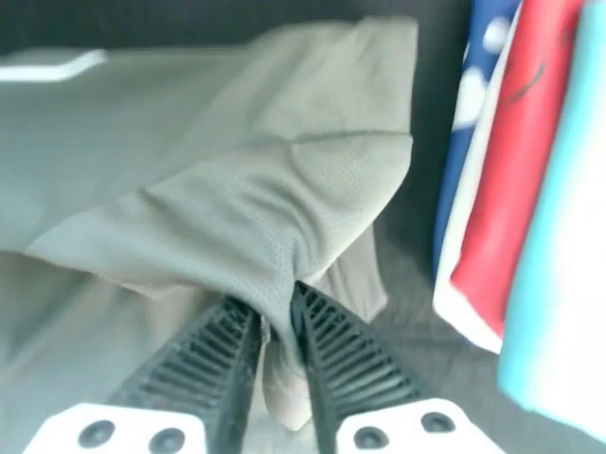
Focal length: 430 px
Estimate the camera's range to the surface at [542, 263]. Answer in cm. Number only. 14.3
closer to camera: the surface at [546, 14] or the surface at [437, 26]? surface at [546, 14]
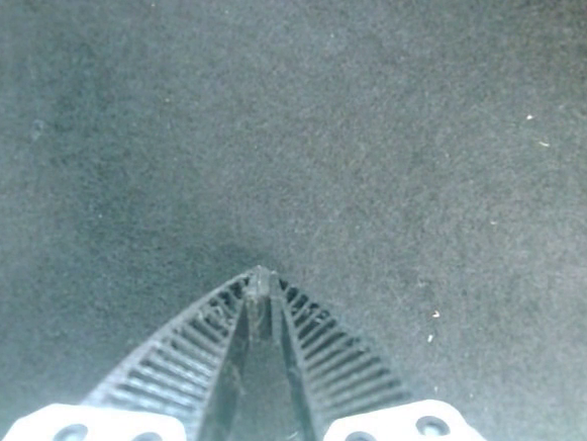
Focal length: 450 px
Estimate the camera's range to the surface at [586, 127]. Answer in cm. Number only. 15.9
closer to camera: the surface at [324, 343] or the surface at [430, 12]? surface at [324, 343]
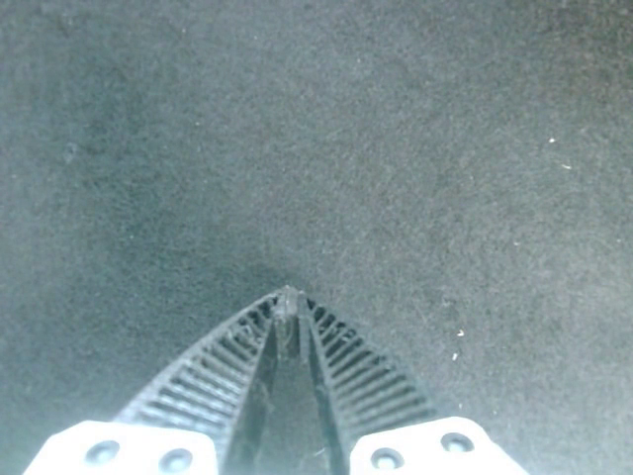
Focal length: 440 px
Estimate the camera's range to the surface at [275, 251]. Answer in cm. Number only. 16.1
